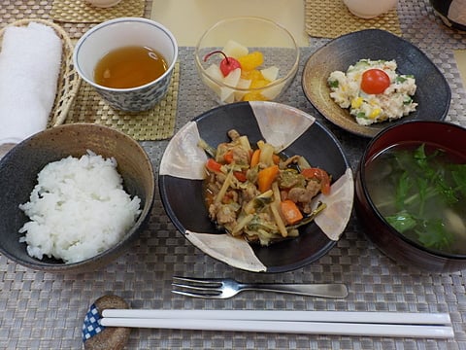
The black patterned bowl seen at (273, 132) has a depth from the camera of 516 millimetres.
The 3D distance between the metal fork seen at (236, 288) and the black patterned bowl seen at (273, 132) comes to 128 millimetres.
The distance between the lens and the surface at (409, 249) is 434 millimetres.
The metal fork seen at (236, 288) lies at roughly 459 millimetres from the camera.
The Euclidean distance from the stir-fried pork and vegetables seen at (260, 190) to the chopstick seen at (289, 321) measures 97 millimetres.
